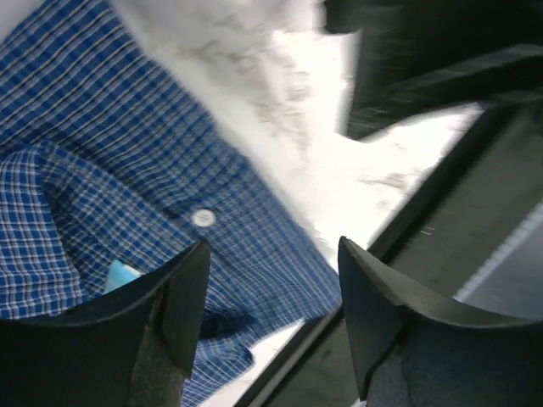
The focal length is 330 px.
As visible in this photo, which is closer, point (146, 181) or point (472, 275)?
point (146, 181)

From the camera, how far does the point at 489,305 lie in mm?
399

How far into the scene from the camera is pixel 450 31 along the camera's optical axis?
0.268 feet

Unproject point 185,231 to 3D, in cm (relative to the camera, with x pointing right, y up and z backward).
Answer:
(-5.4, -1.6, -19.7)

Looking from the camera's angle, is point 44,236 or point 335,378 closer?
point 44,236

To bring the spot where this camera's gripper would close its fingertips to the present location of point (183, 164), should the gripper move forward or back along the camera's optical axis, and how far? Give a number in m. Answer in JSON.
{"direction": "forward", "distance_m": 0.030}

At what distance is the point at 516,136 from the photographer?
28.4cm

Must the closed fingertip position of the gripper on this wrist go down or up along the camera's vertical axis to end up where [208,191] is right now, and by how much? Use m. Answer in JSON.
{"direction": "up", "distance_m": 0.026}

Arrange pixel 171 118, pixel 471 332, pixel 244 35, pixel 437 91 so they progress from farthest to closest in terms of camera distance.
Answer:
pixel 244 35
pixel 171 118
pixel 437 91
pixel 471 332

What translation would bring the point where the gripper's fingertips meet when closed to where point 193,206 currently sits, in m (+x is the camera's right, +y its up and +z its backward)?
(-0.047, 0.018, -0.044)

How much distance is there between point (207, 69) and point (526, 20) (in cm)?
15.5

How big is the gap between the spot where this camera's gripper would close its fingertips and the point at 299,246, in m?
0.07

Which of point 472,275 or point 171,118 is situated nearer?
point 171,118

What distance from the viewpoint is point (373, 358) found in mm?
97

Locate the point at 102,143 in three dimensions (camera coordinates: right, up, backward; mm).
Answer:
(-85, 30, -162)

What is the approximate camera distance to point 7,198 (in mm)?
158

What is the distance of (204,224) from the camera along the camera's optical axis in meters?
0.20

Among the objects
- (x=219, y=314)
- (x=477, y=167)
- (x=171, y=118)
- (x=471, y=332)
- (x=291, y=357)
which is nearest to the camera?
(x=471, y=332)

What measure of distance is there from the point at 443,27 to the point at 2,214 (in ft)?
0.65

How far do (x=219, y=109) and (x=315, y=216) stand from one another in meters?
0.11

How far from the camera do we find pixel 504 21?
7.9cm

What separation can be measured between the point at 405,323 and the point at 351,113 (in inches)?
2.90

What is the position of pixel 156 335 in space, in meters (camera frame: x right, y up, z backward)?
(-0.031, -0.034, -0.085)

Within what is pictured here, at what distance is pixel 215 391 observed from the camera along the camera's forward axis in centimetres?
25.7

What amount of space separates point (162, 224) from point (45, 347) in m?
0.15

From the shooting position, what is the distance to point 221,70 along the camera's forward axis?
19.4cm
